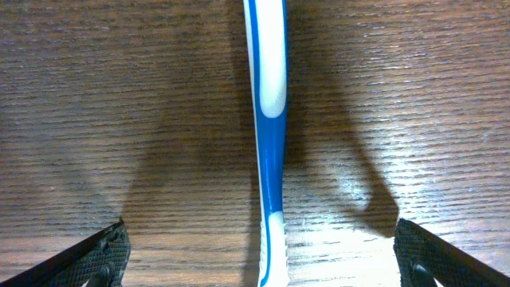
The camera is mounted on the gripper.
**Question:** What left/right and up/down correction puts the toothbrush at pixel <264, 11> dead ahead of the jaws? Report lengths in cm. Answer in a sentence.
**Answer:** You point straight at the toothbrush at pixel <264, 11> after moving 0.3 centimeters to the right and 7.4 centimeters up.

